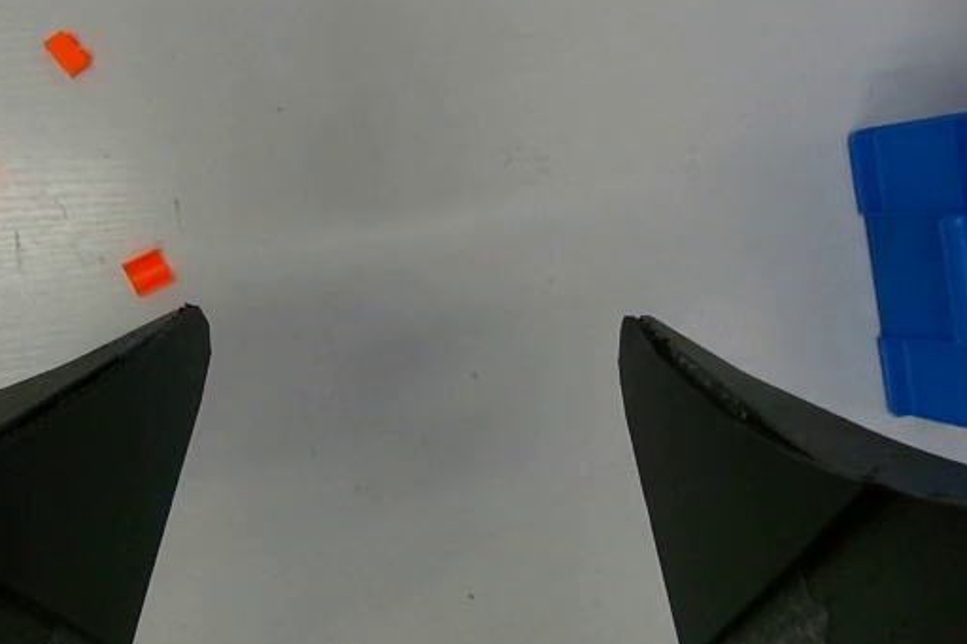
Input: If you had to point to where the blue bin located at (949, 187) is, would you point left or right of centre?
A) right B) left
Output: A
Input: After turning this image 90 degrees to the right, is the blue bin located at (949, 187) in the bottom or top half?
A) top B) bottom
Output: B
